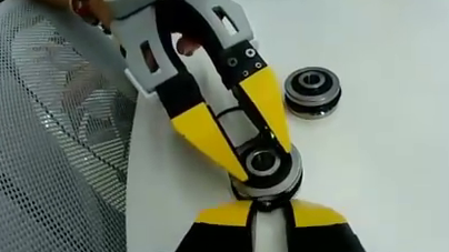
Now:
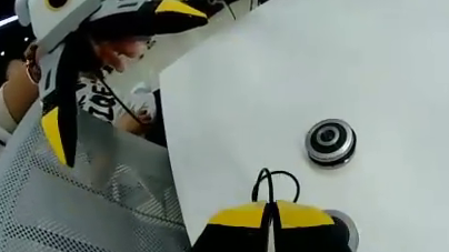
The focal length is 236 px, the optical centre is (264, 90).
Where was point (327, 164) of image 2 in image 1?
[303, 109]
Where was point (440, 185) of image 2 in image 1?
[425, 170]
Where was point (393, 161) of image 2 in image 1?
[377, 129]
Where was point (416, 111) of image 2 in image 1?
[411, 91]
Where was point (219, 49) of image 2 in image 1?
out of view
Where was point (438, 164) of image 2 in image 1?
[426, 147]
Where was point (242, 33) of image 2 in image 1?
out of view
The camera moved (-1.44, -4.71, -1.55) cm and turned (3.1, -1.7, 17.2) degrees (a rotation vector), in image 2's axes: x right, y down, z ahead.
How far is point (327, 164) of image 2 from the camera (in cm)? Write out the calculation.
Same point in image 1: (303, 109)
Lens distortion: too large to triangulate
Depth ≈ 18.4 cm
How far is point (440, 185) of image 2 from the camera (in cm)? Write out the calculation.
Same point in image 1: (425, 170)
Lens distortion: too large to triangulate
Depth ≈ 12.8 cm
